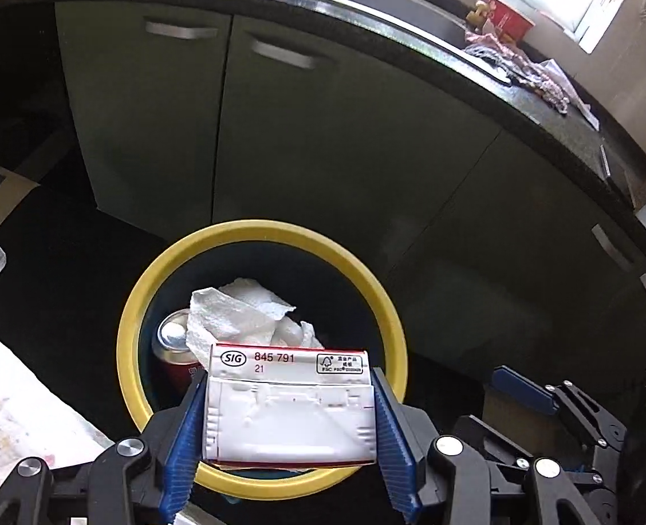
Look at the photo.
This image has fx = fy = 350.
is the spot at (210, 495) nearer to camera compared to the spot at (36, 402)
Return a boolean. Answer: False
Could you estimate how far the spot at (20, 143) is from the camera? In inches, please. Answer: 29.8 inches.
How far away from the viewer does the spot at (82, 46) sit? In inches, please. Answer: 18.4 inches.
The spot at (0, 267) is it farther from camera than the spot at (332, 523)? Return a boolean. Answer: False
depth from camera for the spot at (275, 504)
In inches, please. Answer: 28.1 inches.
If you measured straight from the spot at (332, 523) to the spot at (275, 504) with a ruler, what would you get? In inches, please. Answer: 6.4 inches.
